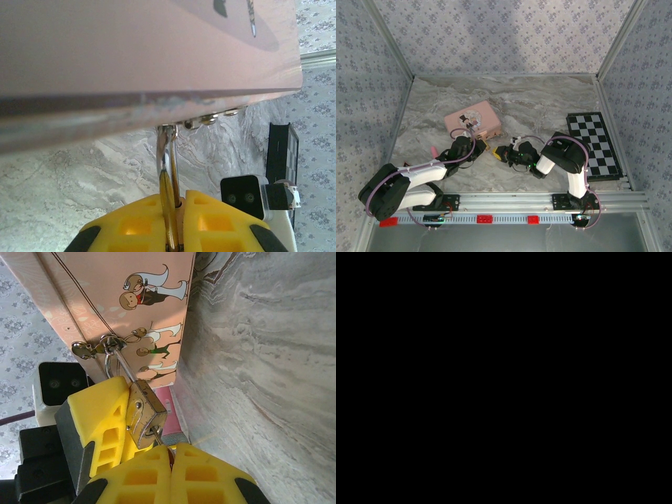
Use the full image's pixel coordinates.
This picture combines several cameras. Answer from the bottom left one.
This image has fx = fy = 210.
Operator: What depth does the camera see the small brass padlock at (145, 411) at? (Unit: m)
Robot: about 0.105 m
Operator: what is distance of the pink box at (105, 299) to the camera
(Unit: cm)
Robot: about 11.5 cm
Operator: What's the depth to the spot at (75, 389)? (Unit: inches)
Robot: about 7.3 in
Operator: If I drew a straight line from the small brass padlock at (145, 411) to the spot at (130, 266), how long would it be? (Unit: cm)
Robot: about 7.4 cm
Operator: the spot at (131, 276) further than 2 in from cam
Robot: yes
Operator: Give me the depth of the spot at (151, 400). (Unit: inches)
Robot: about 4.1 in
